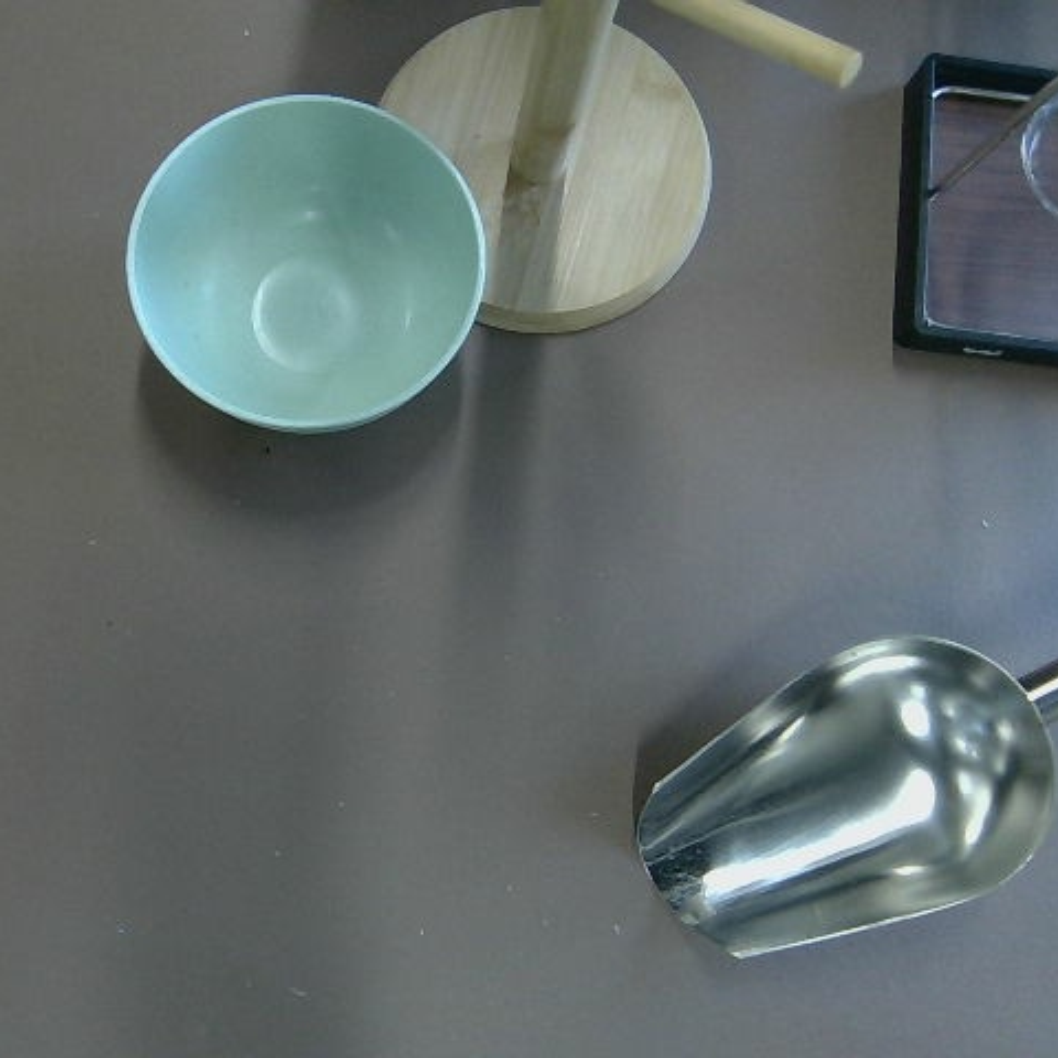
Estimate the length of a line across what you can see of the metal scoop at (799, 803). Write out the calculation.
True size ≈ 15.2 cm
Opposite edges: (638, 846), (1047, 738)
Size in pixels = √((1047 - 638)² + (846 - 738)²) = 423 px
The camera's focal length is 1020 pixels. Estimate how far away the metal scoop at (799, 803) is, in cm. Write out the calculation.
Distance from the camera = focal length · true size / size in pixels = 1020 · 15.2 / 423 = 36.7 cm
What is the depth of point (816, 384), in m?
0.44
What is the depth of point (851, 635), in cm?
41.6
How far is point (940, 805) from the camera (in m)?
0.38
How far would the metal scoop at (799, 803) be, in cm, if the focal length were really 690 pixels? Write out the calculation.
Distance from the camera = focal length · true size / size in pixels = 690 · 15.2 / 423 = 24.8 cm
